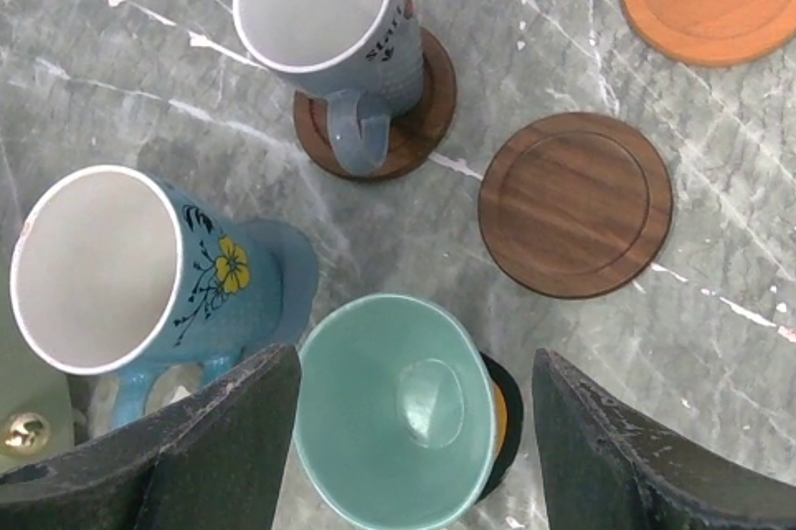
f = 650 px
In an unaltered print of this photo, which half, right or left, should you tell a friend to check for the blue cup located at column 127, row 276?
left
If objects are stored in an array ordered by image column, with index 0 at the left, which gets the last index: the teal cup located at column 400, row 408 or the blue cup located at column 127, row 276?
the teal cup
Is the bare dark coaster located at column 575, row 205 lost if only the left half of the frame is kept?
yes
